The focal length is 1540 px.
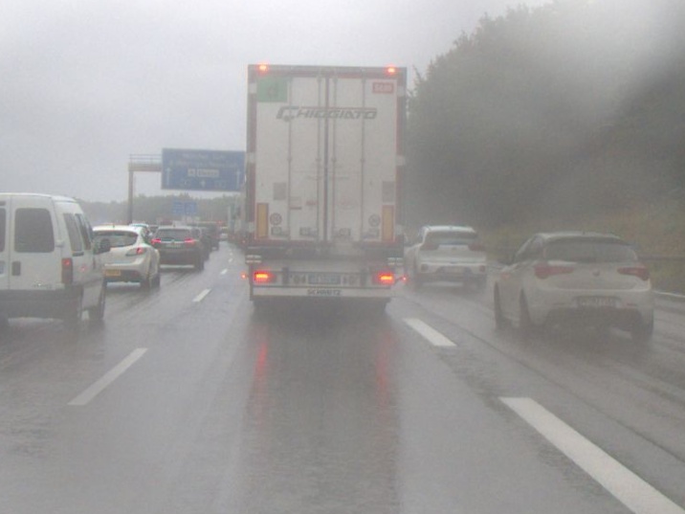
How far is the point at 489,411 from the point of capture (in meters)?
24.7

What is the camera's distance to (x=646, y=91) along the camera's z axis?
78631 millimetres

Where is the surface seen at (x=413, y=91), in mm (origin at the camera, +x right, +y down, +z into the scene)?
(1148, -2548, 24943)

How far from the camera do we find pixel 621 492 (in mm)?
9054

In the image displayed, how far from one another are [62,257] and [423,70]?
7.03 meters

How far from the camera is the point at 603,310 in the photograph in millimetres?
19991

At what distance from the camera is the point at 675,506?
8688mm

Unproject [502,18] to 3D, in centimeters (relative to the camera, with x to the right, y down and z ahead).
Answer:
(256, -363, 2461)

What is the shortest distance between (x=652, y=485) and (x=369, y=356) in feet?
52.0

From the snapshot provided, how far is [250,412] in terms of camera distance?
25002 millimetres

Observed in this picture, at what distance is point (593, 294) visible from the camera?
20.0 metres

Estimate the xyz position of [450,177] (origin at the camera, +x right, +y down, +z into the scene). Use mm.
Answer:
(1737, -1225, 25005)

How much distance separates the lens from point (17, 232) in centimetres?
2111

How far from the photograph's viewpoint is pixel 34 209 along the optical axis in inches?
831
